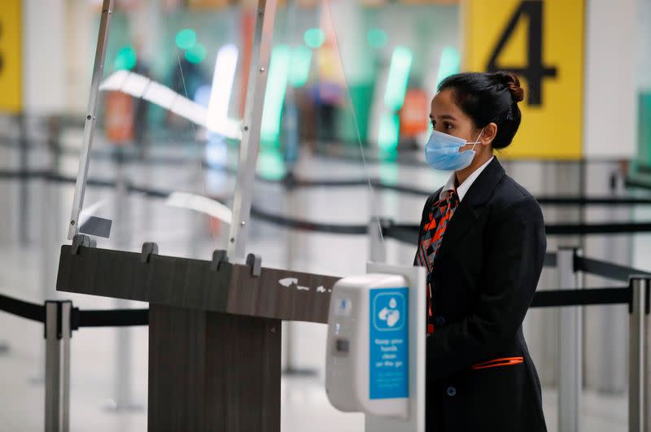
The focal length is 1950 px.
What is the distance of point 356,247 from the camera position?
2012 centimetres

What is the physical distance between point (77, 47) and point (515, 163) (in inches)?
371

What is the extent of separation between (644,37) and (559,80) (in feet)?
68.3

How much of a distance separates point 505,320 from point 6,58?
42.4 feet

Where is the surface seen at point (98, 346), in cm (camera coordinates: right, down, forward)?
(-139, 80, 1193)

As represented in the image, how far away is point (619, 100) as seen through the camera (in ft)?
32.5

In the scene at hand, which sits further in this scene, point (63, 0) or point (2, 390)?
point (63, 0)

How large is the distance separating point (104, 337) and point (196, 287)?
27.1ft

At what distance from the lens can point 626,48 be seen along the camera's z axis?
987cm

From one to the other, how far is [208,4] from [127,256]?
0.80m

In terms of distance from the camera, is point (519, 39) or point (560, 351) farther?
point (519, 39)

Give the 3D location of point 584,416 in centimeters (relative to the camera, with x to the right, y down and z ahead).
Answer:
(124, 96, 930)

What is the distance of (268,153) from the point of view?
255 inches

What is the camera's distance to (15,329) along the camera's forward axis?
1290 cm

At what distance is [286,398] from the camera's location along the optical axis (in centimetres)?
991

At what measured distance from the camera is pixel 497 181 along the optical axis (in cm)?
434

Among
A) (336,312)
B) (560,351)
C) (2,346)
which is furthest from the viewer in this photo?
(2,346)

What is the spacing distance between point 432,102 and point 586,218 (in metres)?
6.80

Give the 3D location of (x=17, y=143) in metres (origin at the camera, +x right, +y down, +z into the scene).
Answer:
(-3.42, -0.81, 21.64)

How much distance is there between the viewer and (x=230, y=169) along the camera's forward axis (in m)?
4.93

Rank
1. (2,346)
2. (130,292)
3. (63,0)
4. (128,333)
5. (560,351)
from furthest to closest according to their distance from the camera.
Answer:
(63,0), (2,346), (128,333), (560,351), (130,292)

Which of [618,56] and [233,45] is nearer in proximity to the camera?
[233,45]

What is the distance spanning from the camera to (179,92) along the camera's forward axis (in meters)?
5.06
